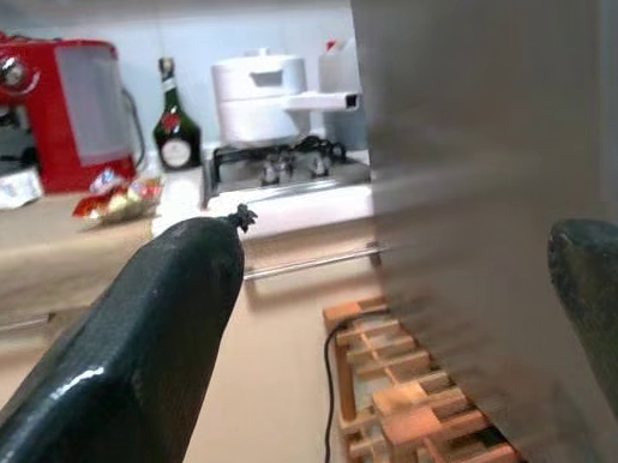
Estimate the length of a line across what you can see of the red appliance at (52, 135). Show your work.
Real size ≈ 26.5 cm
Edges: (41, 40), (59, 190)
Size in the image = √((59 − 41)² + (190 − 40)²) = 151 px
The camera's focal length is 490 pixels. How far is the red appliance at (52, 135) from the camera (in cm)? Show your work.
Distance from the camera = focal length × real size / size in the image = 490 × 26.5 / 151 = 86.0 cm
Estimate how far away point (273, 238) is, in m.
0.67
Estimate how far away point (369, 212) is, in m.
0.70
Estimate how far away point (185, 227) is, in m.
0.09
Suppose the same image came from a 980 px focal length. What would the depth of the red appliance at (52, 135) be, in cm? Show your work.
Distance from the camera = focal length × real size / size in the image = 980 × 26.5 / 151 = 172.0 cm
